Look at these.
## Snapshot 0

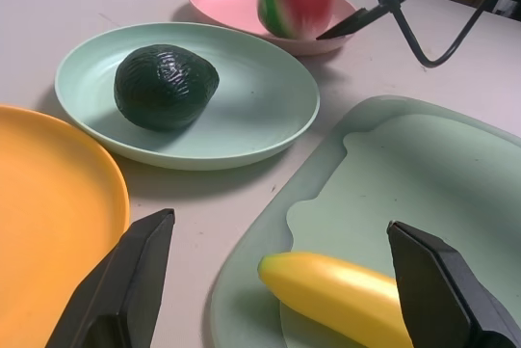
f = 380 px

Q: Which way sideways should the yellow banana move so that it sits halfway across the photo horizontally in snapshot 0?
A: left
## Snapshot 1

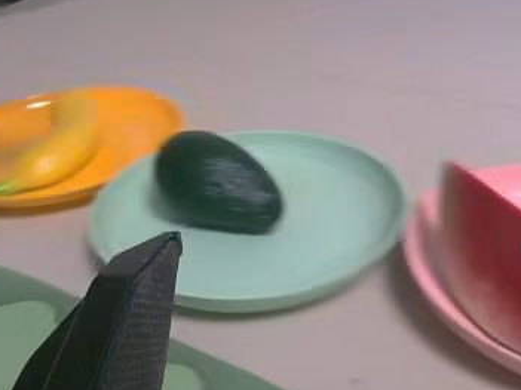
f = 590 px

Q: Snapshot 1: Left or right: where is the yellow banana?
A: left
